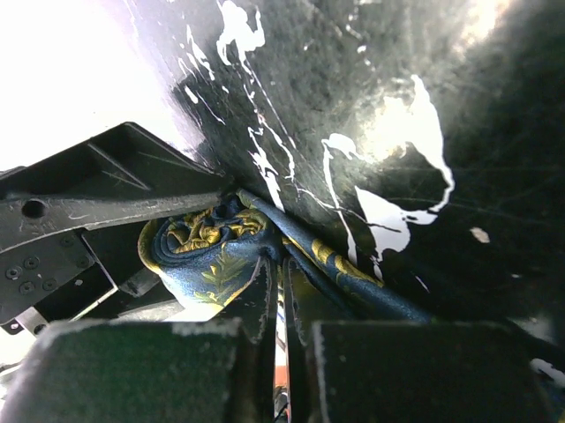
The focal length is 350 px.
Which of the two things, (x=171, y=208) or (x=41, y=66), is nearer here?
(x=171, y=208)

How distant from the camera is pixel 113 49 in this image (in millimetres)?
160

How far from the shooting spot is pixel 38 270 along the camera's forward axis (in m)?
0.168

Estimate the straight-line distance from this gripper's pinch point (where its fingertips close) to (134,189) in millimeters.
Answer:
71

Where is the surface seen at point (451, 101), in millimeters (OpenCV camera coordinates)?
(20, -14, 41)

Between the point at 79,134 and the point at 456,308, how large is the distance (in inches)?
31.29

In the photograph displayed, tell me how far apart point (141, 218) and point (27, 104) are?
0.652 meters

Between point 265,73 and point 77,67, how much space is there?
1.162 feet

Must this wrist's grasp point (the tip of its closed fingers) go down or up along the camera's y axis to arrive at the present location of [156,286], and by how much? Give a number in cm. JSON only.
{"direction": "down", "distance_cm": 2.0}

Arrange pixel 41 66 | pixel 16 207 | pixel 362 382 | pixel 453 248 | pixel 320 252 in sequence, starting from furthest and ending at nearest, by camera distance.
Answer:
pixel 41 66
pixel 16 207
pixel 320 252
pixel 453 248
pixel 362 382

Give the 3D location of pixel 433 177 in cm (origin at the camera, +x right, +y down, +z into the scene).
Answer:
(2.2, -0.6, 5.2)

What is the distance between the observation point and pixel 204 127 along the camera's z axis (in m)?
0.132

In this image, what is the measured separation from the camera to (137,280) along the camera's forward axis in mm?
199

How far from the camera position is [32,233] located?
0.140m

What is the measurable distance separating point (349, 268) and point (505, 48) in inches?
3.08

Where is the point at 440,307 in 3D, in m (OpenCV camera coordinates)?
(0.036, 0.022, 0.081)

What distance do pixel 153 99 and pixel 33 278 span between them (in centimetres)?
10.5

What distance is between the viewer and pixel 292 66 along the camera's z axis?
0.061m

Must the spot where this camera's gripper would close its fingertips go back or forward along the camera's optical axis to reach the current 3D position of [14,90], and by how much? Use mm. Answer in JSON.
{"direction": "forward", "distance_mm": 443}

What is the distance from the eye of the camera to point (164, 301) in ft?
0.585

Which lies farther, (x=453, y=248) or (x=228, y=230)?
(x=228, y=230)

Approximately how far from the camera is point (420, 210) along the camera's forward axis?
0.199 ft

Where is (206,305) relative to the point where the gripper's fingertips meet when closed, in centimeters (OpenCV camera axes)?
(-3.3, 2.0, 0.0)

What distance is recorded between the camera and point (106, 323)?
0.034 meters

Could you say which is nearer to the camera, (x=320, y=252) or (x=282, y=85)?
(x=282, y=85)

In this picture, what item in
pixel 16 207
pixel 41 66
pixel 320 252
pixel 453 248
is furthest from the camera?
pixel 41 66

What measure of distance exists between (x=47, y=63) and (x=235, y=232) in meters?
0.654
